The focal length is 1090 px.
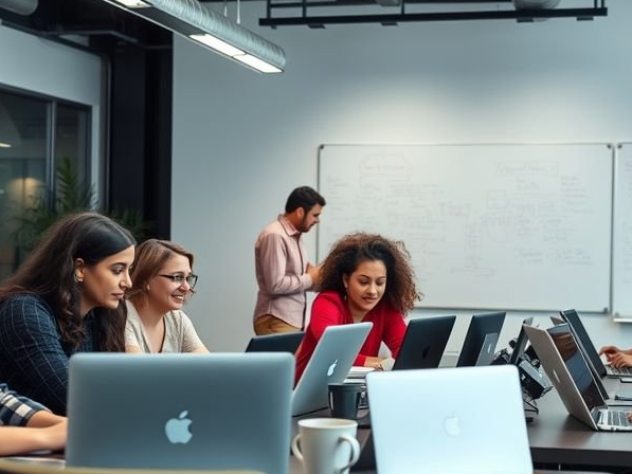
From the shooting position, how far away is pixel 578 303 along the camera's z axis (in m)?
6.80

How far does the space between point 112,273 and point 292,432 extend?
74 cm

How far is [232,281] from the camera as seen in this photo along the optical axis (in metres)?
7.50

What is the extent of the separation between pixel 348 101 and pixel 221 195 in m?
1.09

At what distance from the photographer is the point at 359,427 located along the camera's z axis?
2682 mm

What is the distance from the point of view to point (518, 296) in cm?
691

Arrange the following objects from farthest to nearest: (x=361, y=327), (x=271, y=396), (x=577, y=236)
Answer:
(x=577, y=236), (x=361, y=327), (x=271, y=396)

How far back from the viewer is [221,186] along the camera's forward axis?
7547 millimetres

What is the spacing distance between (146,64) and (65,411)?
5600 millimetres

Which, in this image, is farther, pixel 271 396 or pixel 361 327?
pixel 361 327

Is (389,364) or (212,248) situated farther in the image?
(212,248)

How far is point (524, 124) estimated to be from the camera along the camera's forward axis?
22.8ft

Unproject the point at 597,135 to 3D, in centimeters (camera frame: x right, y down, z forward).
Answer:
(178, -64, 682)

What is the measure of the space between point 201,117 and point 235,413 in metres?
5.96

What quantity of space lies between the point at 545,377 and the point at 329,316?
867 mm

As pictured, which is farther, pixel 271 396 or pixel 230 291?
pixel 230 291

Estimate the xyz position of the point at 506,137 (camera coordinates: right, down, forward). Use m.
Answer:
(1.23, -0.65, 6.98)

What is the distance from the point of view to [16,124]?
23.7 ft

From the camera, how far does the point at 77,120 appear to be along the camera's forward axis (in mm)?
7899

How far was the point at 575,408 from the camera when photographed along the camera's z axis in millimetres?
2822

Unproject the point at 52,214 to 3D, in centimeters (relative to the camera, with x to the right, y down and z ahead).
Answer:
(-174, -15, 735)

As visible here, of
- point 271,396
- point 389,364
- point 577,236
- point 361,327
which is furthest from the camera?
point 577,236

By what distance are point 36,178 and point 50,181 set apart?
0.42 feet
